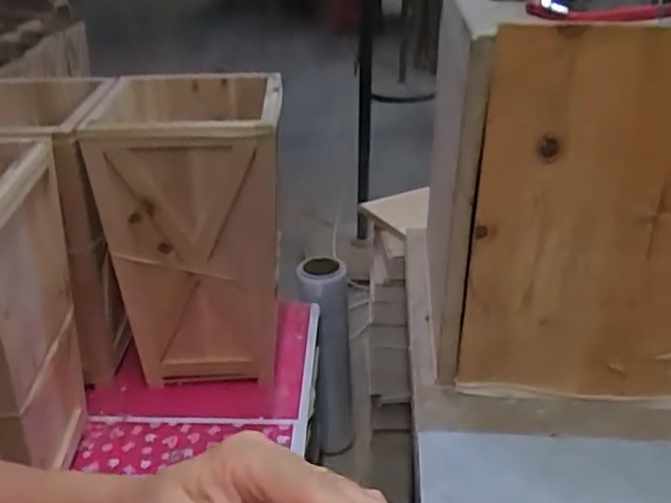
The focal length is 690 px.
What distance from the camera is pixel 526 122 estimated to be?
61.8 centimetres

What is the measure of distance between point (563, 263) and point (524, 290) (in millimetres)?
50

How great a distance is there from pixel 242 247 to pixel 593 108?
548mm

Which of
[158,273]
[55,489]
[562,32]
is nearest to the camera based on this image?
[55,489]

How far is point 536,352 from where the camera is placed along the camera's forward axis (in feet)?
2.282

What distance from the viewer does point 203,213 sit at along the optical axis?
0.932 meters

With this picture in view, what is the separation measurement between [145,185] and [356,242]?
1.246 metres

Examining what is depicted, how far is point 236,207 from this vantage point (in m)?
0.924

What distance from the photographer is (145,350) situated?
3.492 feet

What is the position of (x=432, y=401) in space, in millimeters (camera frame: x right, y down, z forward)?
(100, 156, 719)

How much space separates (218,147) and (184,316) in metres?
0.290

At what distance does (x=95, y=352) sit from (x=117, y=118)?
1.197 ft

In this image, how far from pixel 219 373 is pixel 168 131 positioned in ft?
1.308

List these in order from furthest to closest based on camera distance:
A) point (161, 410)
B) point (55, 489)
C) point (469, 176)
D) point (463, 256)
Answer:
point (161, 410) → point (463, 256) → point (469, 176) → point (55, 489)

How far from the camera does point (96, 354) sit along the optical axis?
1.058m

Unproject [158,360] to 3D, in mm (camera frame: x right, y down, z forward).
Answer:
(-275, 169, 1077)

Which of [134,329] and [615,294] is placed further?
[134,329]

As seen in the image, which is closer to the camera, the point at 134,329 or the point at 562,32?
the point at 562,32

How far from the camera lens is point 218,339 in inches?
41.94

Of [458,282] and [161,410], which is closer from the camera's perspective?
[458,282]

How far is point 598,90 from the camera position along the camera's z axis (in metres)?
0.530

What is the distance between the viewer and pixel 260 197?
0.919 m

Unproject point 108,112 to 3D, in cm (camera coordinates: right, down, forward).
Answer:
(-30.7, -18.8, 93.6)
